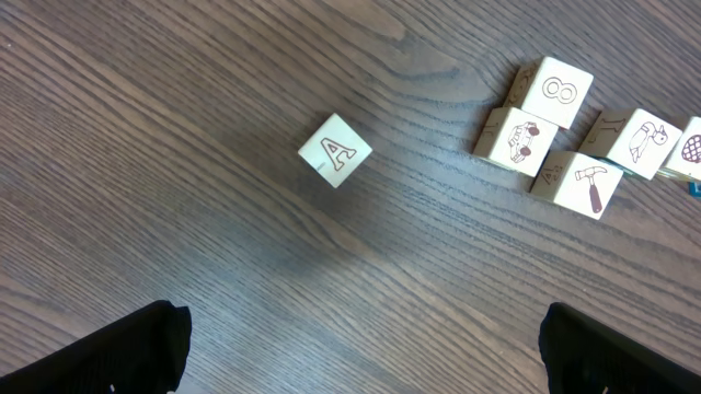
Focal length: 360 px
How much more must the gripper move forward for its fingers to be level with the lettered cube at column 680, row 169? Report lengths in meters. It's 0.113 meters.
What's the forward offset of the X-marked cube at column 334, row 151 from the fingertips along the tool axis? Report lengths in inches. Roughly 4.5 inches ahead of the tips.
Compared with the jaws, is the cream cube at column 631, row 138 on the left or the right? Hmm, right.
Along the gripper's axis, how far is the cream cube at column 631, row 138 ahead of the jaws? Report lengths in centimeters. 11.8 centimeters from the fingertips.
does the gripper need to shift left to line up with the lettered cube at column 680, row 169 no
